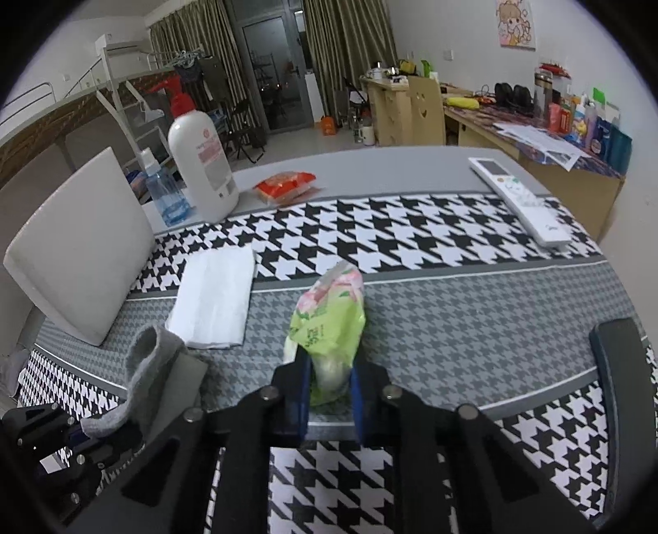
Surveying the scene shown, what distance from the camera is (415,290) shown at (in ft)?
0.590

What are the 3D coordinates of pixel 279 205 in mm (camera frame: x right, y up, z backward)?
(-61, 89, -290)

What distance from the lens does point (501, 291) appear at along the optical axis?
0.164 meters

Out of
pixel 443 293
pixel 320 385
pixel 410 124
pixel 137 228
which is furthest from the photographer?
pixel 410 124

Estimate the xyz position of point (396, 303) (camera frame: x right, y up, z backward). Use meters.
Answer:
(0.048, -0.017, -0.175)

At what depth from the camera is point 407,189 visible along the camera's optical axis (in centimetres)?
27.7

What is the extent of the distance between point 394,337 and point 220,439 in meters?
0.123

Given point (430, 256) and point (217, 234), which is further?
point (217, 234)

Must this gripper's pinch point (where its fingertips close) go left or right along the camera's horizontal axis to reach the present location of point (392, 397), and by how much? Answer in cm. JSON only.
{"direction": "right", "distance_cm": 2.0}

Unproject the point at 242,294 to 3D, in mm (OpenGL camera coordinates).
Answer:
(-72, -12, -200)

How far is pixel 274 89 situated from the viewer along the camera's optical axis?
2.844 m

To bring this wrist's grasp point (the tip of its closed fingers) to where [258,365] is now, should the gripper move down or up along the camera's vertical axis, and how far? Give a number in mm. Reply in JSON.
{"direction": "down", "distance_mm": 22}

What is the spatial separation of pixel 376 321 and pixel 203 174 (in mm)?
247

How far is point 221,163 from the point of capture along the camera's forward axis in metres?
0.270

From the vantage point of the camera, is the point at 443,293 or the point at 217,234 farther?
the point at 217,234

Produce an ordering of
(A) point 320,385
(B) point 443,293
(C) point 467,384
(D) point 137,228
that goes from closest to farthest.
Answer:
(A) point 320,385, (C) point 467,384, (B) point 443,293, (D) point 137,228

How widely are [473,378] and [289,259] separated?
0.177 meters

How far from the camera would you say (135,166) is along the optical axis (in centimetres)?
160.9

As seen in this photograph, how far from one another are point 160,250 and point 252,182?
0.173 m

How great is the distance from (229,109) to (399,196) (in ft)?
12.457

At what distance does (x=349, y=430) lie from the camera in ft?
0.403

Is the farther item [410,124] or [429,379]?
[410,124]

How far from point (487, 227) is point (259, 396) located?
246 mm

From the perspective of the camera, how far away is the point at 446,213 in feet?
0.775

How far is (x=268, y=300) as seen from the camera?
7.71 inches

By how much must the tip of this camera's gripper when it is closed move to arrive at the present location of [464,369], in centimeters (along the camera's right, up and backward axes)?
(8.2, -1.9, -0.4)

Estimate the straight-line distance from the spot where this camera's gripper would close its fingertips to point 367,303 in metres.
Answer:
0.060
